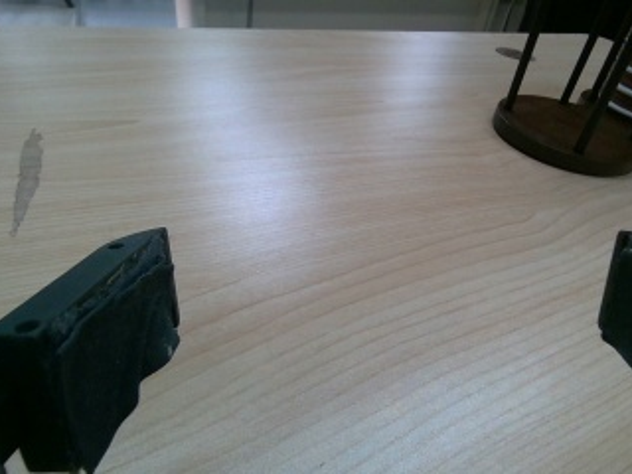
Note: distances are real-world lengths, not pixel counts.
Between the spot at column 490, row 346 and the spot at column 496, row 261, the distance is 0.05 metres.
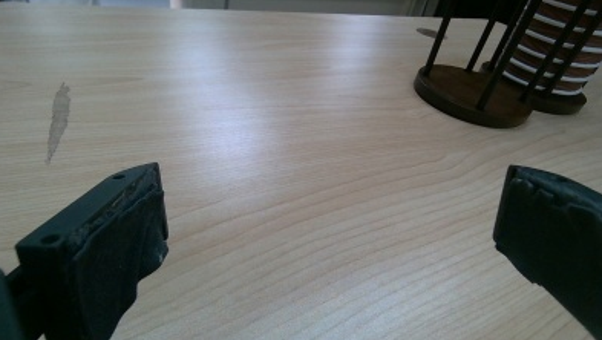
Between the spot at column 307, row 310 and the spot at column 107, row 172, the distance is 0.13 metres.
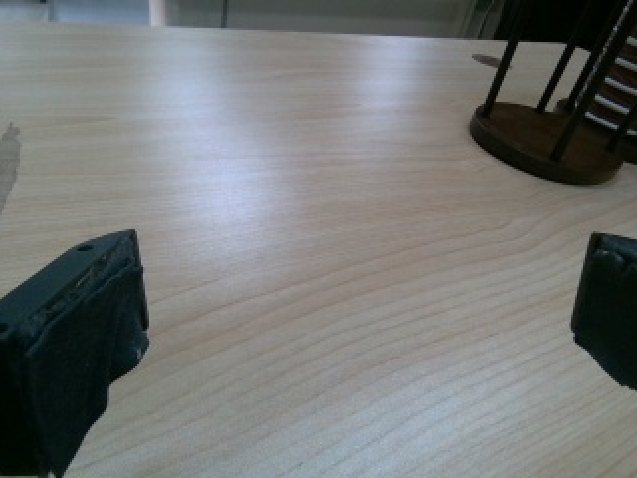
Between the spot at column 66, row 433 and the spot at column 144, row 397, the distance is 0.07 metres.
